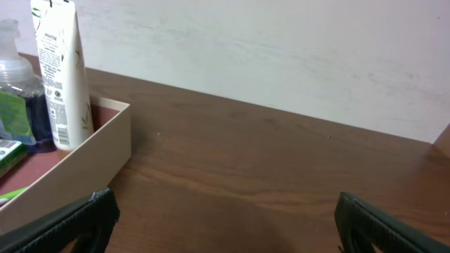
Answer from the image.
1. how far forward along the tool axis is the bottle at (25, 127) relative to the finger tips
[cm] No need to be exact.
It's 20cm.
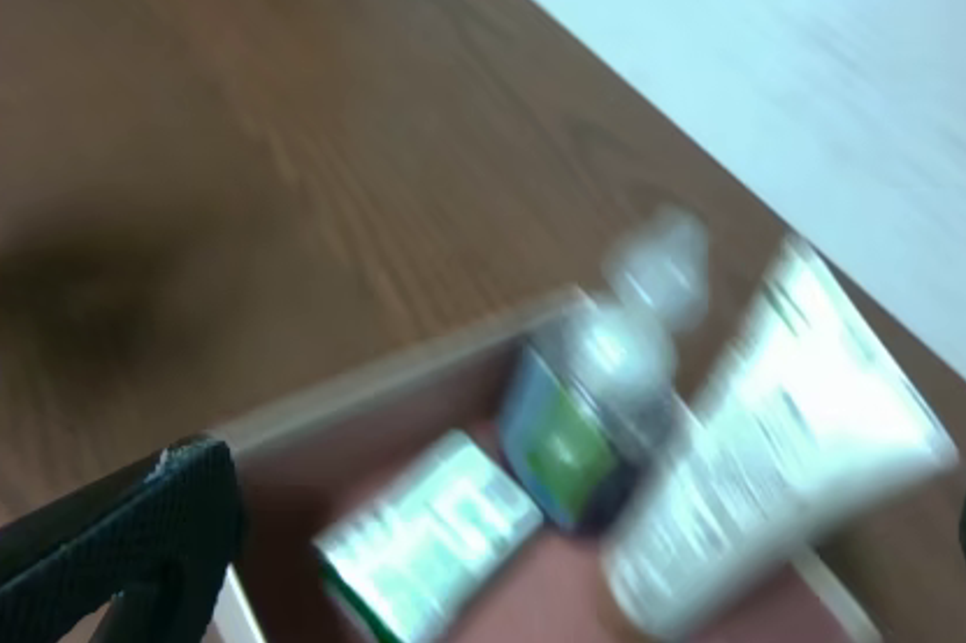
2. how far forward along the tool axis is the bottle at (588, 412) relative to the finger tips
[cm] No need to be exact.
It's 19cm.
